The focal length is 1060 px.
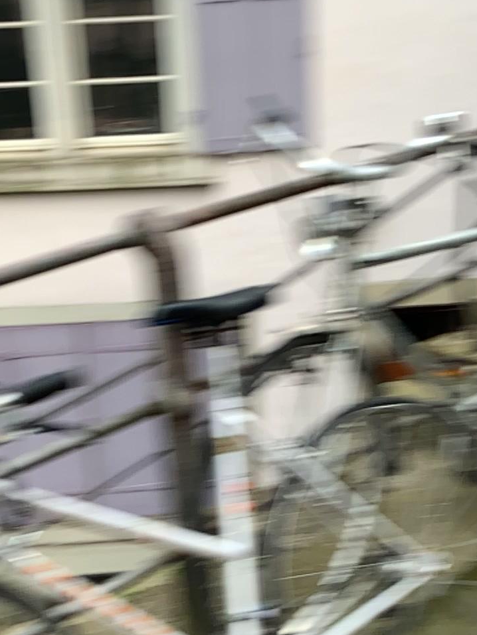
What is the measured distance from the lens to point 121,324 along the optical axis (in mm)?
1601

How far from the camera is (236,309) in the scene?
1.89m

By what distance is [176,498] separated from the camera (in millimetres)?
1951

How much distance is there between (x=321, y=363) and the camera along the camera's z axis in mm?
2178

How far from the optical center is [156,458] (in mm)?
1949

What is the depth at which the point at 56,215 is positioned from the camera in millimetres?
1763

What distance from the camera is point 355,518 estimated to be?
1.96 m

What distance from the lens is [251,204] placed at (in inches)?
79.5

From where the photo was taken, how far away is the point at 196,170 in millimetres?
2003
